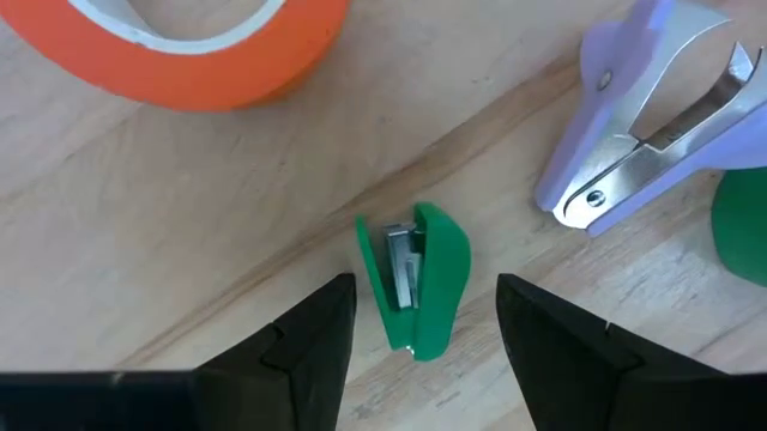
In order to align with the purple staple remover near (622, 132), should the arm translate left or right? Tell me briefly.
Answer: Easy: right.
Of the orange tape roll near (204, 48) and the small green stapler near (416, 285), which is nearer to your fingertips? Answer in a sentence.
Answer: The small green stapler is the closer one.
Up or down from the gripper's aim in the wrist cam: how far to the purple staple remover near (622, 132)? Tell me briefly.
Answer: Just 4.5 cm up.
